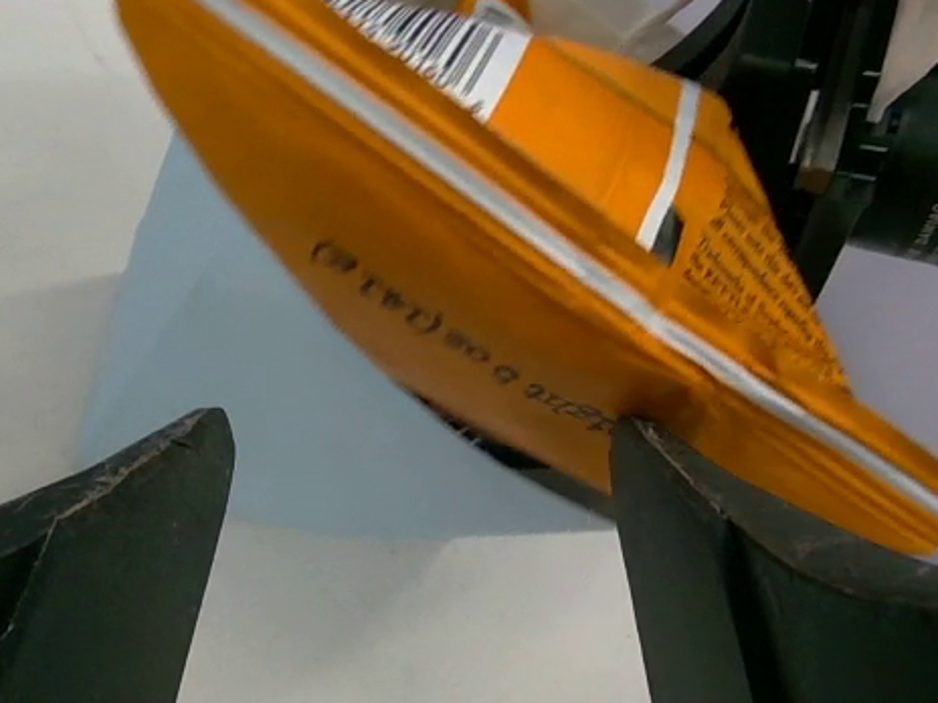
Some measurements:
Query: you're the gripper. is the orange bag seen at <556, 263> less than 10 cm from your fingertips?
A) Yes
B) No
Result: A
